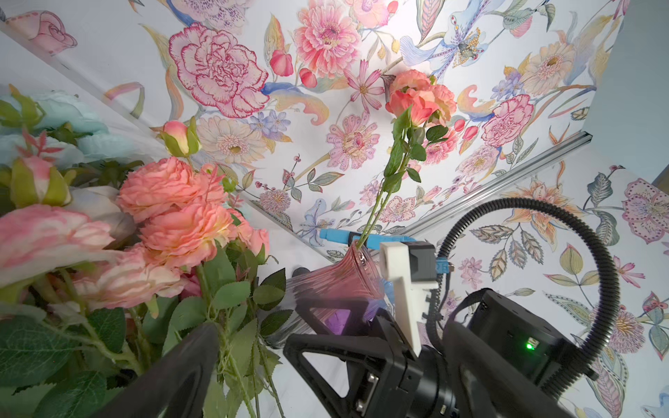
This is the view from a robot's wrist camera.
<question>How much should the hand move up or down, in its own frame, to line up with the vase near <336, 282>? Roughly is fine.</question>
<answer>Down 0.19 m.</answer>
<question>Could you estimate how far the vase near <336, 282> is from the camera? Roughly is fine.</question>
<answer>About 0.38 m.</answer>
